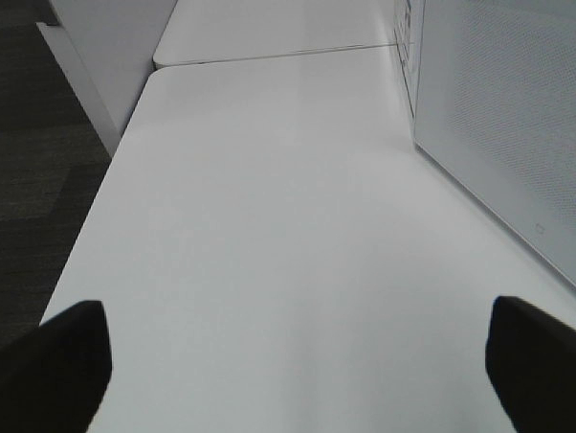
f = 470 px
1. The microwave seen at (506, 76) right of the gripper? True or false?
true
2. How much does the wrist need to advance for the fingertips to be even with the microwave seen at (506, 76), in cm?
26.9
